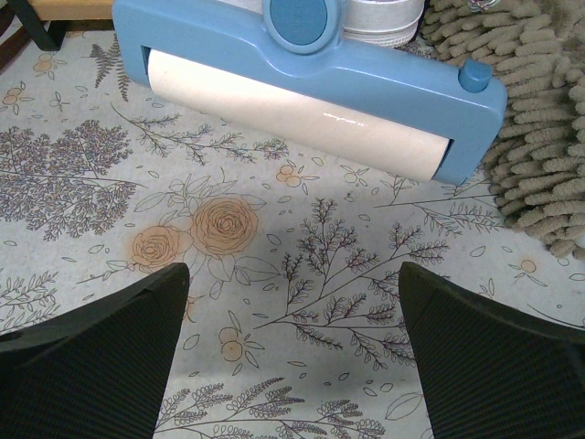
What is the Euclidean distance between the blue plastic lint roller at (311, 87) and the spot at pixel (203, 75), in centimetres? 6.5 cm
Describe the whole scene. A blue plastic holder with a white roll lies on a pale surface printed with flowers and leafy sprigs. A shaggy grey-brown item sits to its right, and part of a white object shows behind it. Two dark gripper fingers reach in from the bottom corners.
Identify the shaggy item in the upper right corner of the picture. It is a grey-brown shaggy chenille item, like a mat or a cleaning mitt, with thick, fluffy strands.
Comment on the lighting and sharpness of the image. Soft, slightly dim lighting; mostly clear with some graininess.
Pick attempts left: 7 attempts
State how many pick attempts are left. 7 attempts
